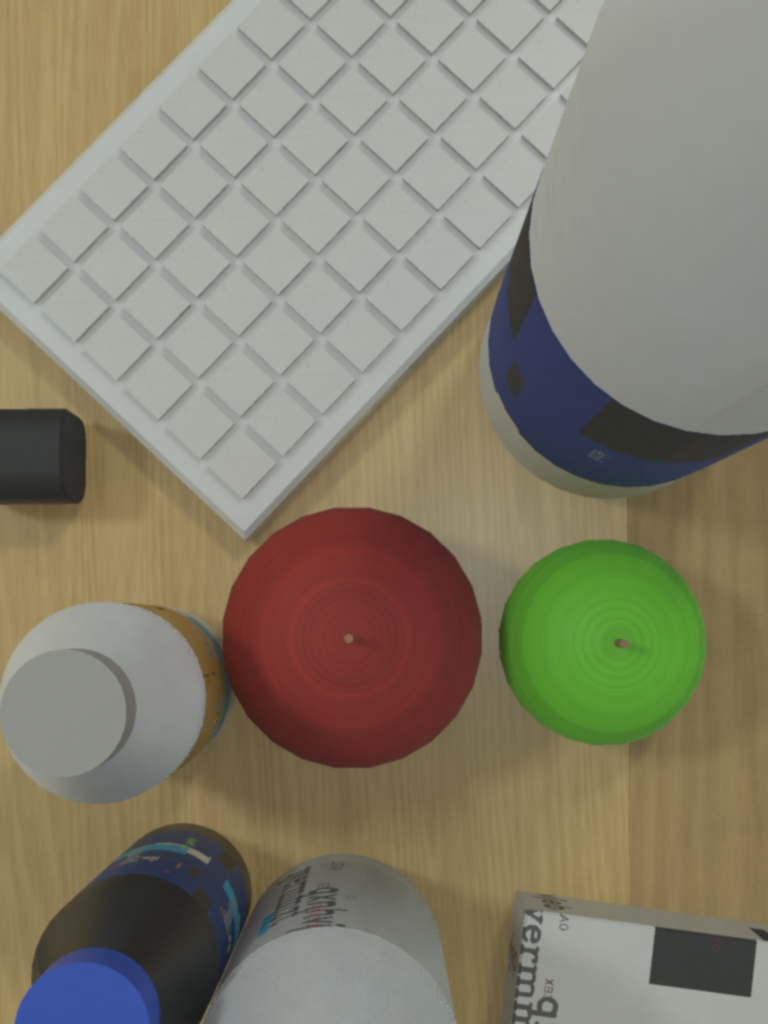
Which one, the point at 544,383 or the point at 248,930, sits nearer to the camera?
the point at 544,383

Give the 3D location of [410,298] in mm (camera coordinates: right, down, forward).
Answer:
(9, -70, 436)

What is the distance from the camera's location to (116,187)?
1.440ft

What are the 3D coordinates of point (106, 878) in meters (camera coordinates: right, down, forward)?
(-0.074, 0.097, 0.351)

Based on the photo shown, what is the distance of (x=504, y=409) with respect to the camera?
1.338ft

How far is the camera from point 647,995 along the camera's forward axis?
40.6 cm

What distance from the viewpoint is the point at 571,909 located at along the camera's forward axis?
0.417 m

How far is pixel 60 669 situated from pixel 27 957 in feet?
0.554

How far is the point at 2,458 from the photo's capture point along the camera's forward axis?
0.415 m

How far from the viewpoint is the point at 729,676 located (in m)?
0.443

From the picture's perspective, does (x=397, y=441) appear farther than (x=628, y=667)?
Yes

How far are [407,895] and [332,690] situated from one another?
3.16 inches

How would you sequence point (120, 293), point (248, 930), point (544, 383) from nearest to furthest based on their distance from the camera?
point (544, 383) < point (248, 930) < point (120, 293)

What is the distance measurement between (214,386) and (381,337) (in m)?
0.057

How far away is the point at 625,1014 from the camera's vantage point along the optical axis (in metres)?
0.405

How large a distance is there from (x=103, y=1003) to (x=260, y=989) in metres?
0.037

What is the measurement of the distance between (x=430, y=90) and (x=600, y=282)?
0.737ft

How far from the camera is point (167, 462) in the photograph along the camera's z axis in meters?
0.435

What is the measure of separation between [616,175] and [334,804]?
10.94 inches

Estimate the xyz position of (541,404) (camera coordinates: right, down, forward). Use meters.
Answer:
(0.042, -0.029, 0.353)

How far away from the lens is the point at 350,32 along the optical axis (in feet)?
1.455

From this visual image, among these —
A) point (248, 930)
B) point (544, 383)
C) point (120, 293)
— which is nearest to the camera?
point (544, 383)

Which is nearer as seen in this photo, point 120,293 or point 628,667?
point 628,667
